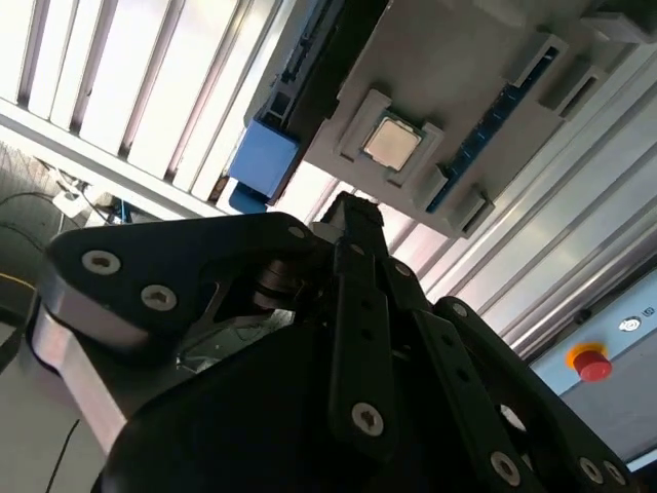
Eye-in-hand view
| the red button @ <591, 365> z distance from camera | 36.9 cm |
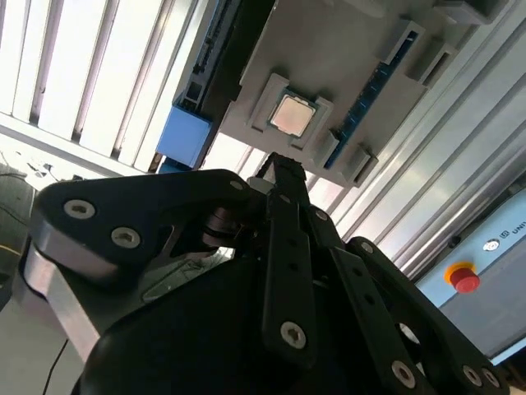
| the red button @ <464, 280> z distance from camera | 37.3 cm |
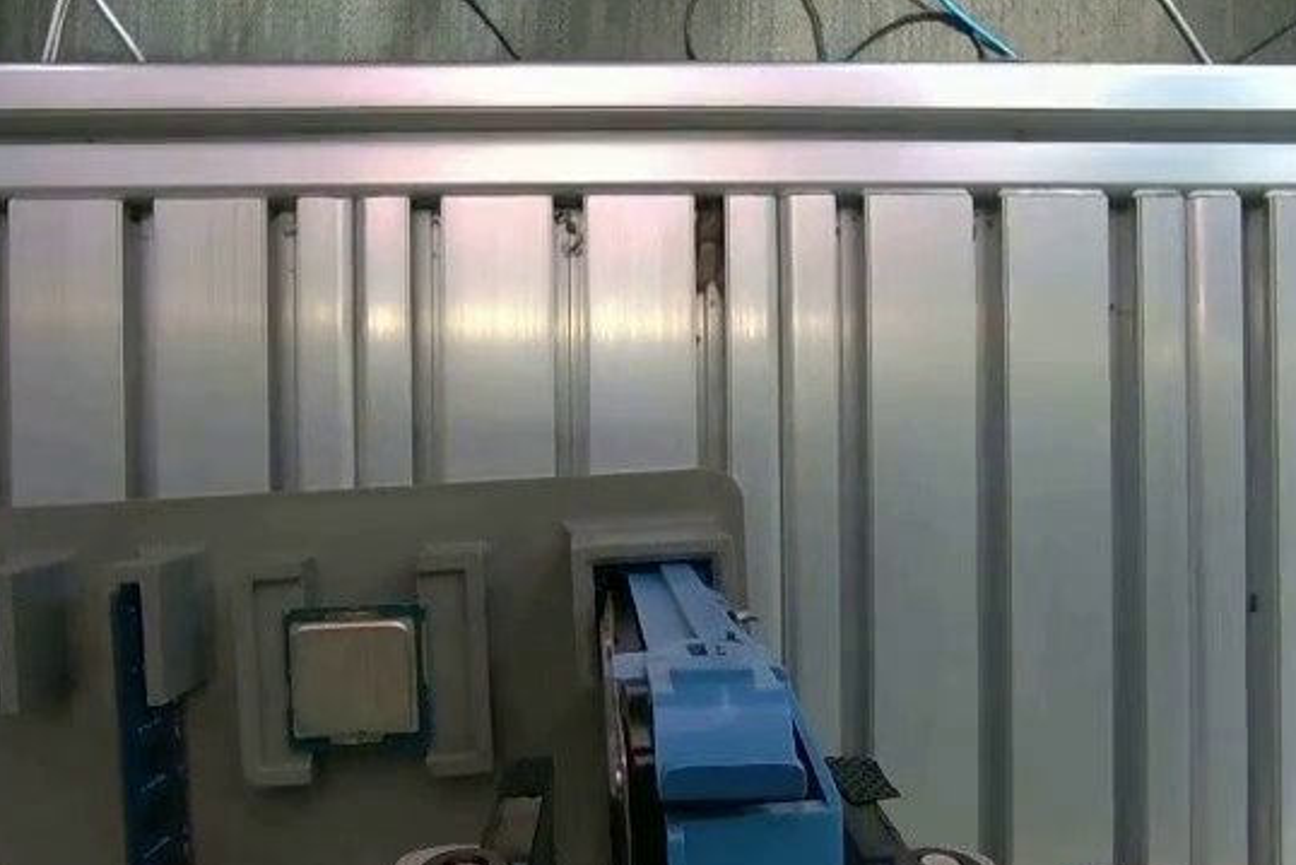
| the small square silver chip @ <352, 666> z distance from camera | 24.4 cm |
